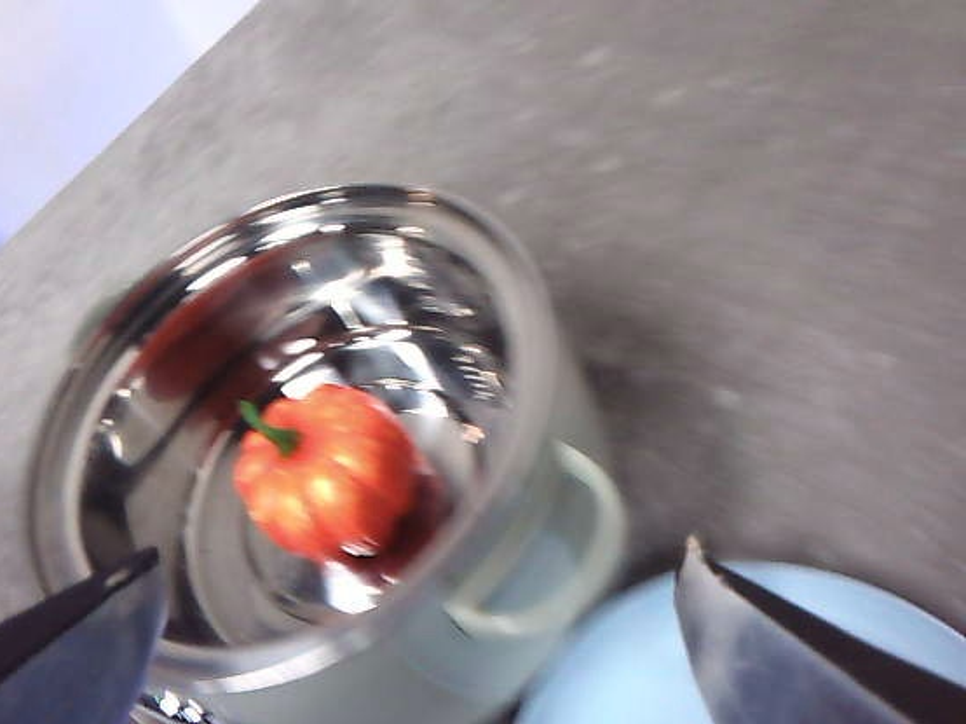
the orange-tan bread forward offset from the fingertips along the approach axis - not visible
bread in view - no
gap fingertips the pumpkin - 20 centimeters
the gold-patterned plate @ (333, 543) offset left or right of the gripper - not in this picture
